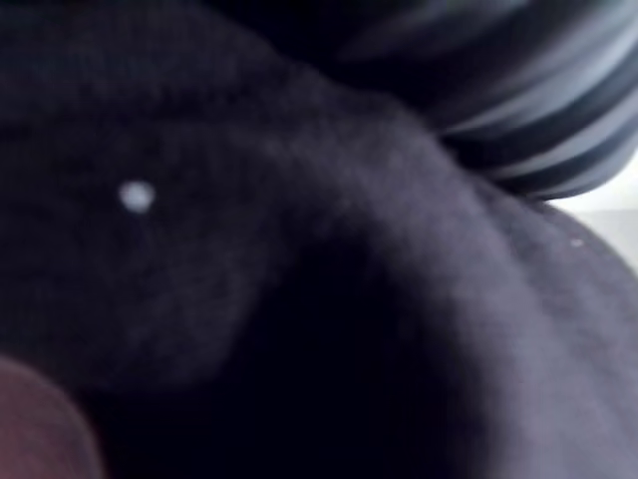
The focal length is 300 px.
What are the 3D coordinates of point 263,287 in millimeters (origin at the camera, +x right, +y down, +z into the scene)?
(-13, 8, 63)

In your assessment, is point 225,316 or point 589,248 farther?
point 589,248

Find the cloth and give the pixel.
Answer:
[298, 249]

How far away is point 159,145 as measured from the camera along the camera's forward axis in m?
0.07

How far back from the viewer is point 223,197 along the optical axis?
0.239 ft

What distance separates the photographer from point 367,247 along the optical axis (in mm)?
63

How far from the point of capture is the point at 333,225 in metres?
0.07

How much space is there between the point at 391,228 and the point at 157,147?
6.0 centimetres

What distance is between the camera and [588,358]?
6.4 cm

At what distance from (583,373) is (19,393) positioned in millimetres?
107

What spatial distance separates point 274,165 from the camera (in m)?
0.07

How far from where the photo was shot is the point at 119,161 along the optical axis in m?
0.07

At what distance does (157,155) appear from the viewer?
72 millimetres

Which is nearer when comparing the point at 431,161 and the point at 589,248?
the point at 431,161

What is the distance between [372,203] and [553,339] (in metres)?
0.05

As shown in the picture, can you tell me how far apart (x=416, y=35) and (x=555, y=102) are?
4.4 cm

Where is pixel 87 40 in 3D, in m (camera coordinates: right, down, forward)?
(-0.055, -0.047, 0.068)
